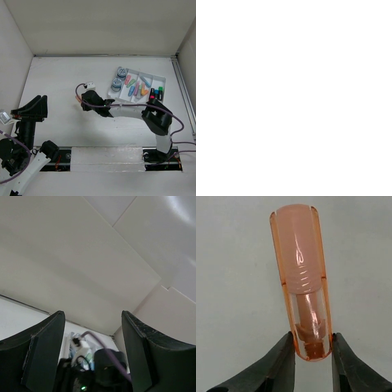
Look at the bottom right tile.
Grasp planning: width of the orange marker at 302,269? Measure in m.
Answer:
About 0.025 metres, judging by the image.
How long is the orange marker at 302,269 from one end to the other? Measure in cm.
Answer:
It comes to about 8.5 centimetres.
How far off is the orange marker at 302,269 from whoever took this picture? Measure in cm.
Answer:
14.4 centimetres or so.
